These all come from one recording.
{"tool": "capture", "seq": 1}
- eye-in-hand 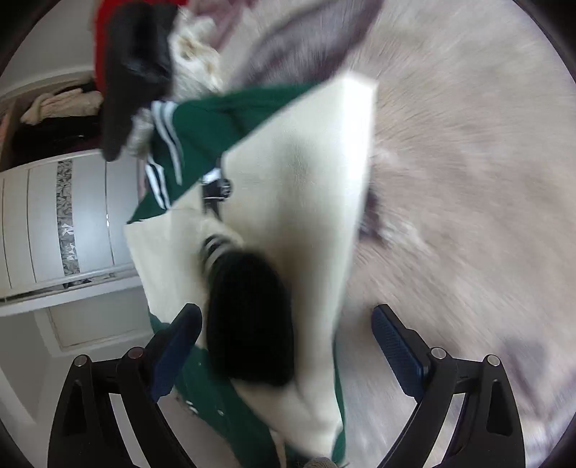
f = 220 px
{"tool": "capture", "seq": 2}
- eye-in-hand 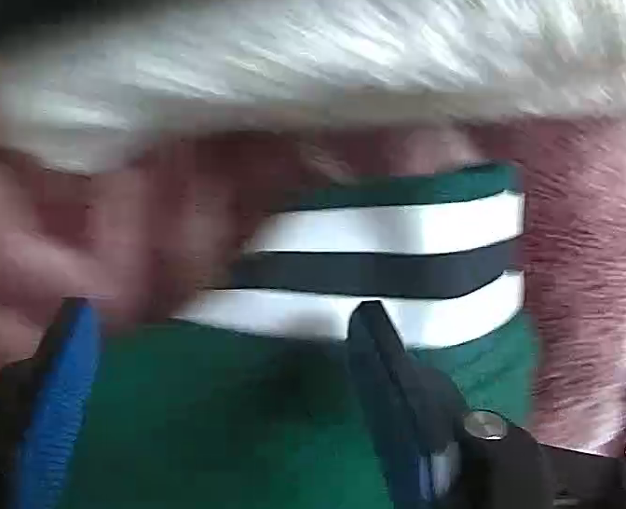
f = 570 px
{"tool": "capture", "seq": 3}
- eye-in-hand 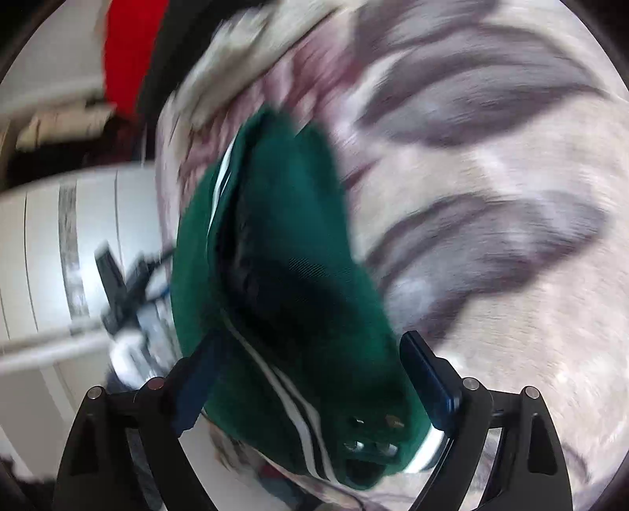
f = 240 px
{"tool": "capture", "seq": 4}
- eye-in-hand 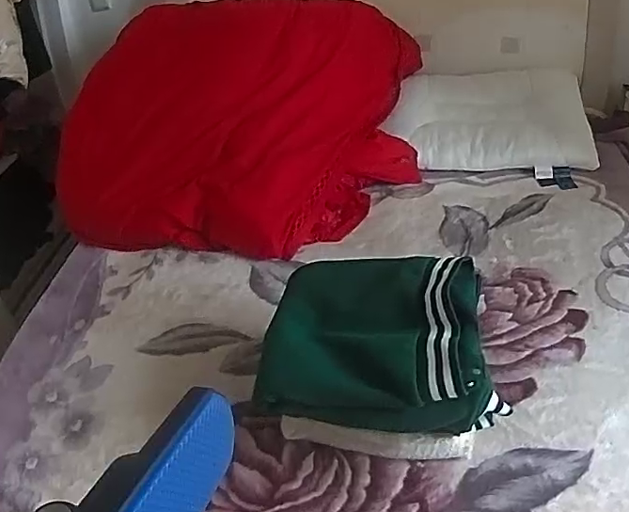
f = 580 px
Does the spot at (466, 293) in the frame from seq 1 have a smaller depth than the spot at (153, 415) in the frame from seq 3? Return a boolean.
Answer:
False
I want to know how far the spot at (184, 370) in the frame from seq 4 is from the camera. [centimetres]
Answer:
118 cm.
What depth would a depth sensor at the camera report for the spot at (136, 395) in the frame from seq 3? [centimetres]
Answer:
6 cm.
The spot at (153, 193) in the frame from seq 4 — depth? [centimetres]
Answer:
140 cm.
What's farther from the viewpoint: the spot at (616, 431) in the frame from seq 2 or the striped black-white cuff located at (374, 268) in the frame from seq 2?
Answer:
The spot at (616, 431) in the frame from seq 2.
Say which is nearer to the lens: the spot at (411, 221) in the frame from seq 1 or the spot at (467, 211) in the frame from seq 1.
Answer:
The spot at (467, 211) in the frame from seq 1.
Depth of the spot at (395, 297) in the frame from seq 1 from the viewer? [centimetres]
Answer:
10 cm.
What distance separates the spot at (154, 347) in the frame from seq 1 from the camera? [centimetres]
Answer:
7 cm.
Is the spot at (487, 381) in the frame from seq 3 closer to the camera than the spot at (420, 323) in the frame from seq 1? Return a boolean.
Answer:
False
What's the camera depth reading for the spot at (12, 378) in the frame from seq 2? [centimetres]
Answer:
8 cm.
